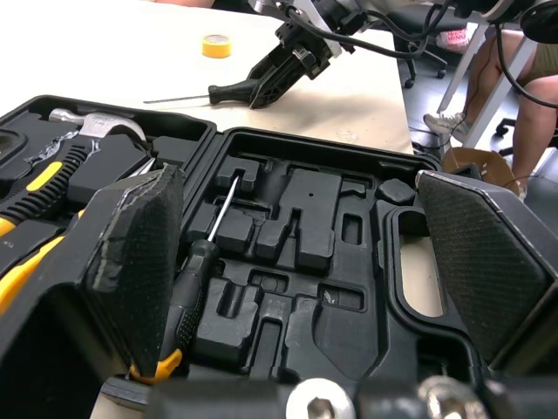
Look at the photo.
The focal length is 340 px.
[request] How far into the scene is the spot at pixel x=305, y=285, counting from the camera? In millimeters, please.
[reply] 218 mm
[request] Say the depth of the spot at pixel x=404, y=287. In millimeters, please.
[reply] 229 mm
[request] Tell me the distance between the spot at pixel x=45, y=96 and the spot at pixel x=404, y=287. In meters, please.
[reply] 0.359 m
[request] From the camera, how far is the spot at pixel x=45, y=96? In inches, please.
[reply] 12.8 in
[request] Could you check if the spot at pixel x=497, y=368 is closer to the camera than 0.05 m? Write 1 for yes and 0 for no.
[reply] 0
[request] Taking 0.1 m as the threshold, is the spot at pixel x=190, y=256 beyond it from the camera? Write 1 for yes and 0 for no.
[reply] 1
